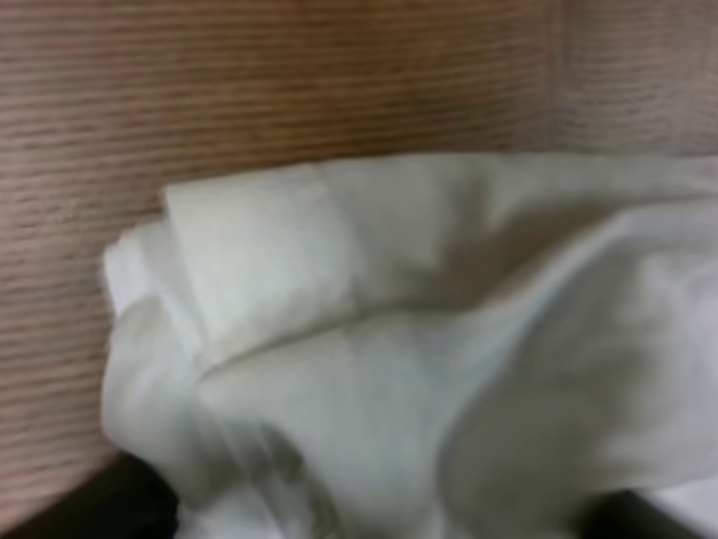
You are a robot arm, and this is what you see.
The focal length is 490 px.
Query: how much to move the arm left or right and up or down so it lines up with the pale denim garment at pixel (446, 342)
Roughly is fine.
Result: right: 18 mm; up: 17 mm
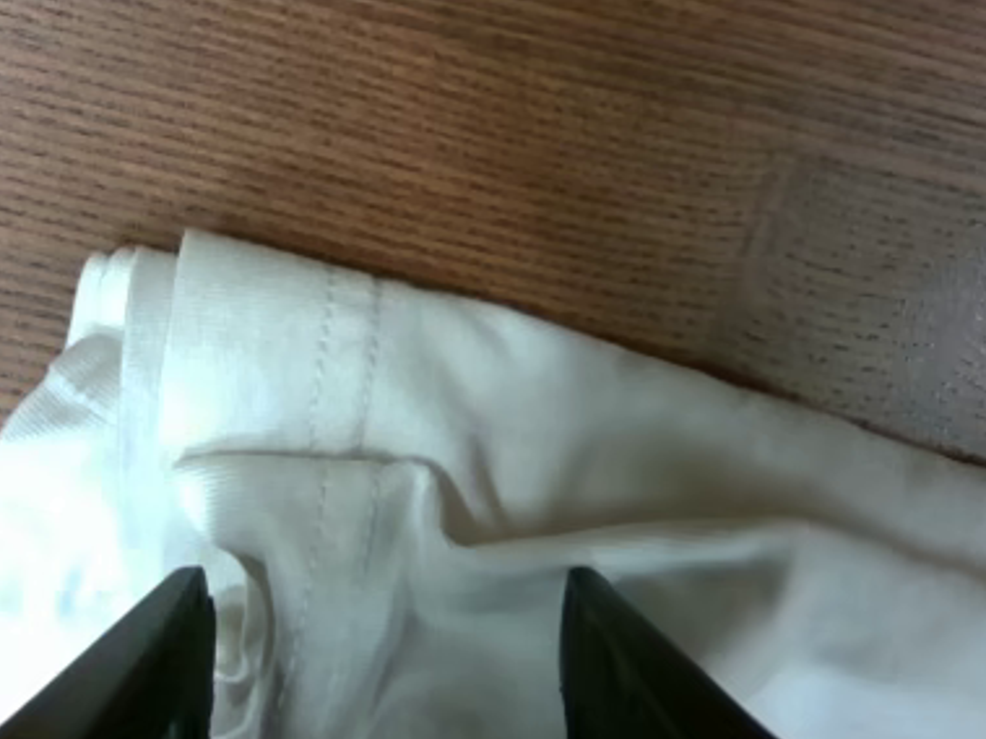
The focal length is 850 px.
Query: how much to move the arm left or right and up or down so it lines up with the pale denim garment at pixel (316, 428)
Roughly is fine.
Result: left: 10 mm; up: 8 mm
